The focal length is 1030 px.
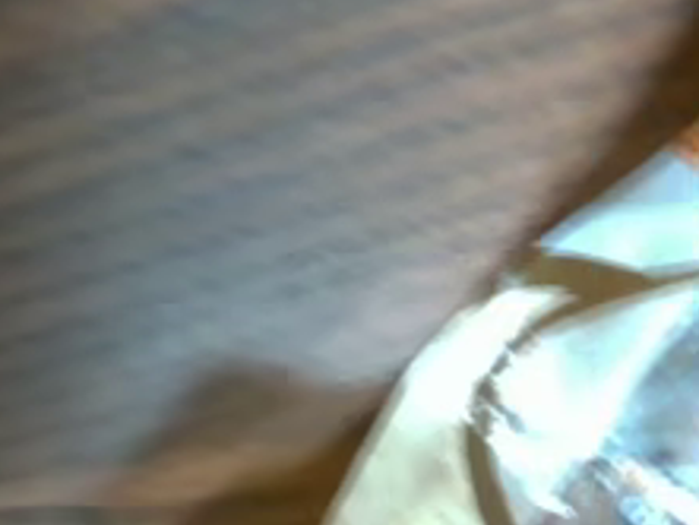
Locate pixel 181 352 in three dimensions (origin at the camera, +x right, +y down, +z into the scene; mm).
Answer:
(-28, 15, 170)

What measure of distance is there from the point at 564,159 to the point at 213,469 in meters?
0.082

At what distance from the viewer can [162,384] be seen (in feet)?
0.566

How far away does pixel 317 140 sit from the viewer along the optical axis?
0.155 metres

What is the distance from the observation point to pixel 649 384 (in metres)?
0.170

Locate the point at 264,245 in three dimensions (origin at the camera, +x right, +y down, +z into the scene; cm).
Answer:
(-1.4, -0.3, 16.2)

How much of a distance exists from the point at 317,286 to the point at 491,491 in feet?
0.152

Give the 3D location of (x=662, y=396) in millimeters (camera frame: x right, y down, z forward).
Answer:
(51, 22, 170)

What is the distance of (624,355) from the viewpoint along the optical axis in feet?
0.553

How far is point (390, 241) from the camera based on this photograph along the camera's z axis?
0.545ft

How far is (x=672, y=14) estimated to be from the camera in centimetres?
15.4

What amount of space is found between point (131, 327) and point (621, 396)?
0.081 m

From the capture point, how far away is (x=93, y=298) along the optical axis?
162mm

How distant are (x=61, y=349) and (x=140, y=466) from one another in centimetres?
2.9

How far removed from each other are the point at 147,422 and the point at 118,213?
0.041m

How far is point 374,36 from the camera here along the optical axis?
14.8cm

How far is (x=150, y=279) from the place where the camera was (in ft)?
0.532
